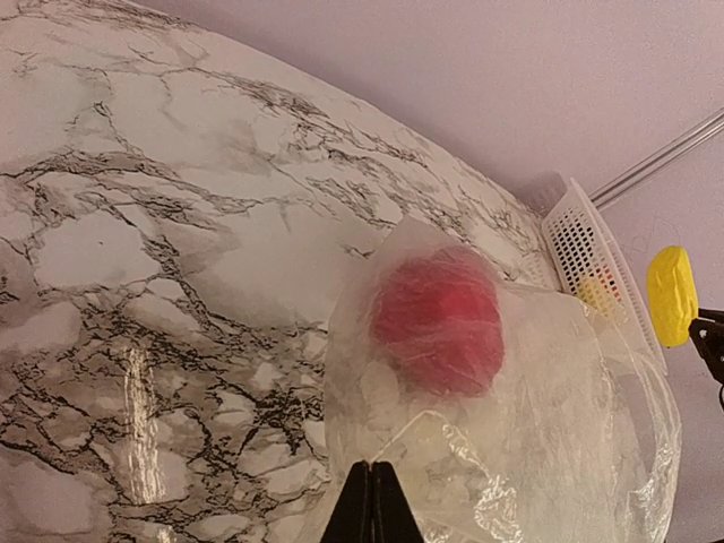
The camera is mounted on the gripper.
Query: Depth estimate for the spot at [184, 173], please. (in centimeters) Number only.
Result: 19.1
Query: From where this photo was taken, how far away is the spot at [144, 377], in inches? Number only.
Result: 5.2
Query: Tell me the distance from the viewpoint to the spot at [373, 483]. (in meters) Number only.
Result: 0.079
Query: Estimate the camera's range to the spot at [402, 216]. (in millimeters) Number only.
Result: 325
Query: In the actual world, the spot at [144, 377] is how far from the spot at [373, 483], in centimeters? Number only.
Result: 10.6
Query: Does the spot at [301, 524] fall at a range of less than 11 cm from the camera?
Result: No
